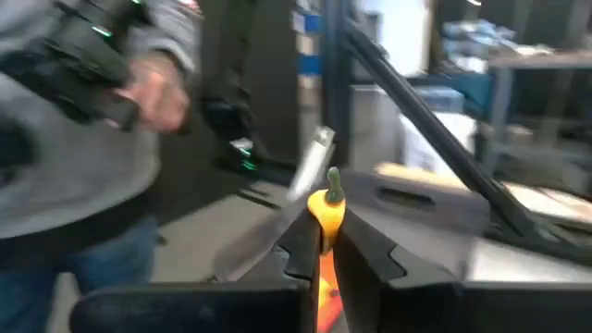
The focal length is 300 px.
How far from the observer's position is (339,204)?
0.100 m

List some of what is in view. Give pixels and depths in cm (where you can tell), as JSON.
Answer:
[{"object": "yellow-orange chili-like stick", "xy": [326, 211], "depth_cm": 9.7}, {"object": "grey sleeve", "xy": [174, 35]}]

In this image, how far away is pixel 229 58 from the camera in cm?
52.2

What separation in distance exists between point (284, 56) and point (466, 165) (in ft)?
8.176

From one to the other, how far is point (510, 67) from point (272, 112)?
1.740 metres

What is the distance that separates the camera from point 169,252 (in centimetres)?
164.5

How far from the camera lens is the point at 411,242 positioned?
0.292 m

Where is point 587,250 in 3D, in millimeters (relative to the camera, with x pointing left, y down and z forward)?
(-271, 76, 275)

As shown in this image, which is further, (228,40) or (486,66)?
(486,66)

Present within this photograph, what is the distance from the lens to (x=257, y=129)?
0.562m

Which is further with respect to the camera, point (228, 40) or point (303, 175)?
point (228, 40)

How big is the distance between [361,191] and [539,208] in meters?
0.271

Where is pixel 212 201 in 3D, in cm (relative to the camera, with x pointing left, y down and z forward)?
(62.0, 24.6, 221.4)

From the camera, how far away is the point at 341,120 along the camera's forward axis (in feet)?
1.271

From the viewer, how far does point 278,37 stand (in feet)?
8.194

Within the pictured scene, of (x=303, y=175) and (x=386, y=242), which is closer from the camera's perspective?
(x=386, y=242)

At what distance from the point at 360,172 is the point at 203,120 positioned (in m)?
0.344

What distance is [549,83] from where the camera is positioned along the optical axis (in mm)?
2043
